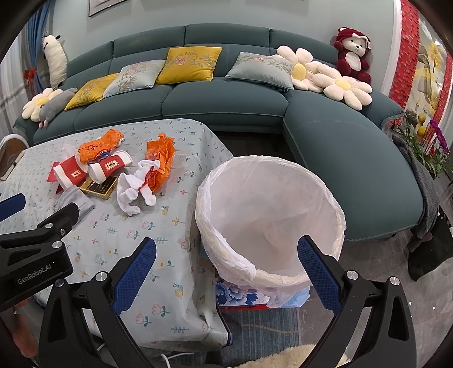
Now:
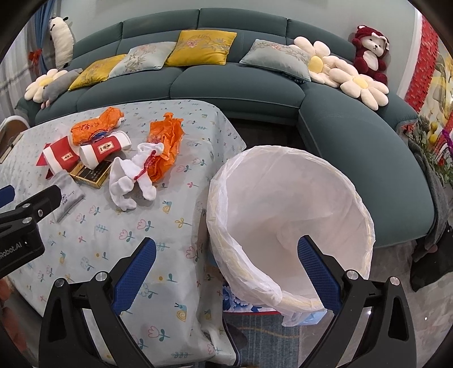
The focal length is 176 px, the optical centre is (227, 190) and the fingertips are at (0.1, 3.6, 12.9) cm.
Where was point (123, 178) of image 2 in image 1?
[129, 189]
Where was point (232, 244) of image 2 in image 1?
[215, 233]
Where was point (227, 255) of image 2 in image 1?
[212, 241]
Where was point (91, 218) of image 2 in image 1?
[102, 223]
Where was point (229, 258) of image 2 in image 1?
[213, 243]
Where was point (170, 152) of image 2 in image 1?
[165, 166]
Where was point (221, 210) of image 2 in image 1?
[206, 208]
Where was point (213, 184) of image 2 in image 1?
[200, 190]
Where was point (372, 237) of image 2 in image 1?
[342, 225]
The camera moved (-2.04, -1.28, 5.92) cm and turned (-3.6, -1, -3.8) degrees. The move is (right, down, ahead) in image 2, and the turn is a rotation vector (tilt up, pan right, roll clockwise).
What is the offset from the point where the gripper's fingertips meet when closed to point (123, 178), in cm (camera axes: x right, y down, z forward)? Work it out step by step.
In image 1: (129, 189)
Lens distortion: noticeable, but triangulation still works here
With the camera's turn undone = (129, 189) rotated by (3.6, 1, 3.8) degrees = (133, 172)
Disparity in x = 133 - 123 = 10 px
Pixels from centre = 133 - 227 = -94 px
Depth = (focal length * move right - pixels from centre * move ahead) / disparity = (176 * (-2.04) - (-94) * 5.92) / 10 = (-359.04 - (-556.48)) / 10 = 197.44 / 10 = 19.7 cm
Right of the camera: about -13.4 cm
Down from the camera: about -1.5 cm
From the fingertips = (right, down, depth) - fingertips = (-13.4, -1.5, 19.7) - (0.1, 3.6, 12.9) = (-13.5, -5.1, 6.8) cm
Would closing now pinch that exact spot? no
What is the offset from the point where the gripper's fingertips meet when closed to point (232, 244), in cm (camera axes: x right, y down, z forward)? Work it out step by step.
In image 1: (215, 233)
Lens distortion: small
With the camera's turn undone = (215, 233) rotated by (3.6, 1, 3.8) degrees = (216, 221)
Disparity in y = 221 - 244 = -23 px
Pixels from centre = 221 - 190 = 31 px
Depth = (focal length * move down - pixels from centre * move ahead) / disparity = (176 * (-1.28) - 31 * 5.92) / (-23) = (-225.28 - 183.52) / (-23) = -408.8 / (-23) = 17.8 cm
Right of the camera = (x - centre x) * depth / focal length = (232 - 227) * 17.8 / 176 = 0.5 cm
Down from the camera = (y - centre y) * depth / focal length = (244 - 190) * 17.8 / 176 = 5.5 cm
From the fingertips = (right, down, depth) - fingertips = (0.5, 5.5, 17.8) - (0.1, 3.6, 12.9) = (0.4, 1.9, 4.9) cm
Would closing now pinch that exact spot? no
